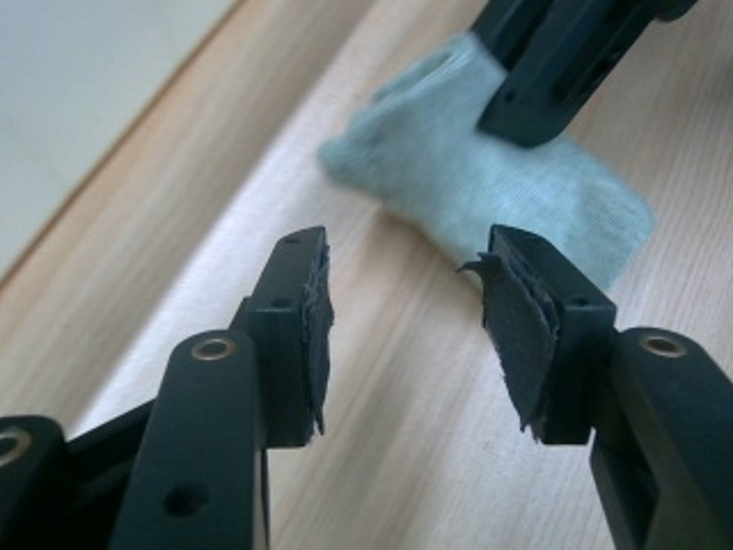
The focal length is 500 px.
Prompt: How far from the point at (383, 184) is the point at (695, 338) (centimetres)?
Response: Approximately 10.5 cm.

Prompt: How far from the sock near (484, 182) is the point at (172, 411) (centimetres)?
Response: Approximately 9.8 cm.

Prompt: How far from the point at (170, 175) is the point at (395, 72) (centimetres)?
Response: Approximately 8.6 cm.

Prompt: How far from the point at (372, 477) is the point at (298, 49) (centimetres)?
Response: Approximately 14.7 cm.

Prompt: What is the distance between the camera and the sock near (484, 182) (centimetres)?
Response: Approximately 13.1 cm.

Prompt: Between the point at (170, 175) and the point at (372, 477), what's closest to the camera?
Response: The point at (372, 477).

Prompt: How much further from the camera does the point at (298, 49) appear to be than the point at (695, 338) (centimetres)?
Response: Approximately 3.2 cm.

